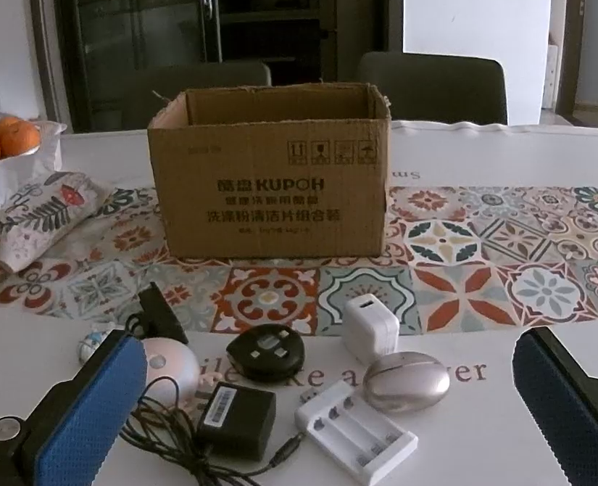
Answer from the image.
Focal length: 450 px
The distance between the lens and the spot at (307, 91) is 50 cm.
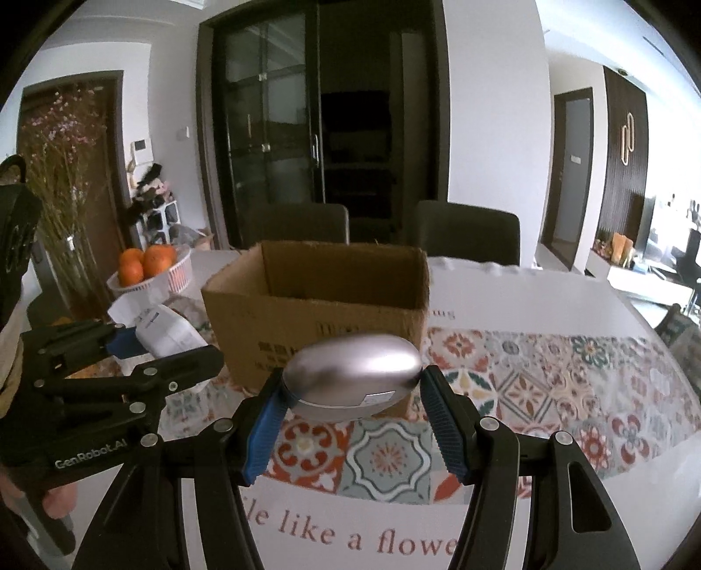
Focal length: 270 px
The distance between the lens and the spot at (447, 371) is 35 cm.
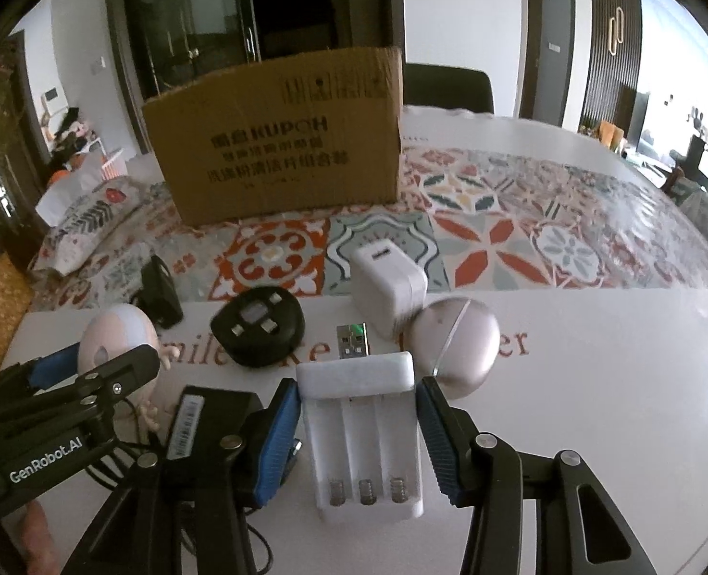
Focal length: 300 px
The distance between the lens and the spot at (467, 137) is 44 cm.
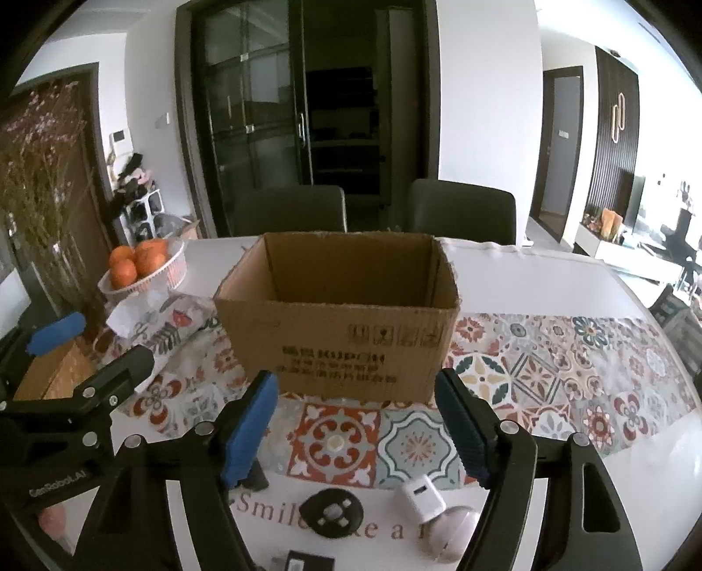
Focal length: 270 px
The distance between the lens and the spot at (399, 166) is 149 cm.
